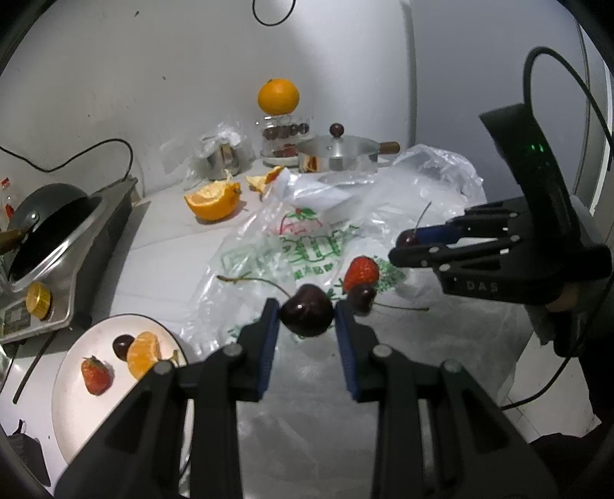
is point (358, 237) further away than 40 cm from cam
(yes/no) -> no
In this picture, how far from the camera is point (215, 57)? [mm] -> It's roughly 419 mm from the lens.
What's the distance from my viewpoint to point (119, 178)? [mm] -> Roughly 464 mm.
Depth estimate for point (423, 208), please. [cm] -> 25.3 cm.
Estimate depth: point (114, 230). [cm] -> Approximately 32.1 cm.
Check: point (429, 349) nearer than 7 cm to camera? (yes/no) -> no
